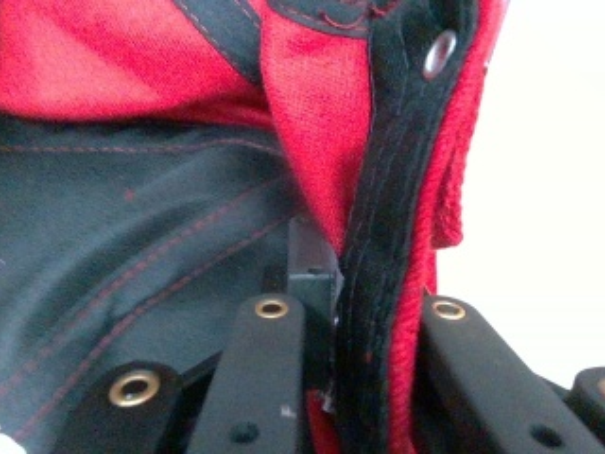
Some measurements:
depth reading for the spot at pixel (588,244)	14.7 centimetres
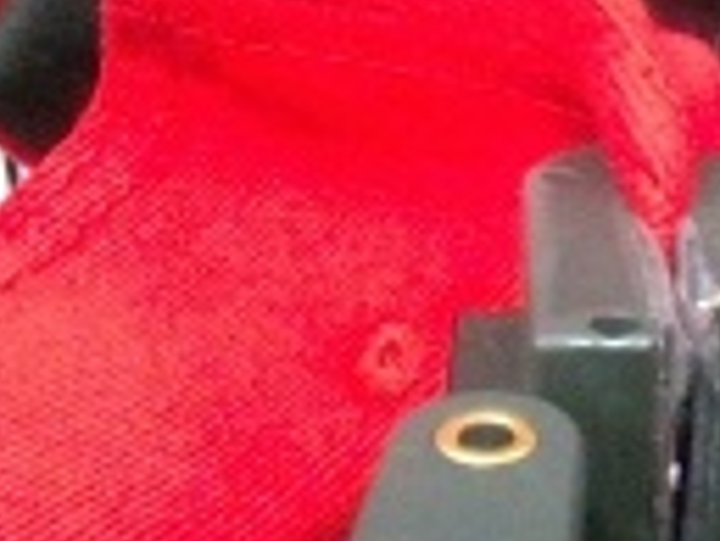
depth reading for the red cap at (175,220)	14.4 centimetres
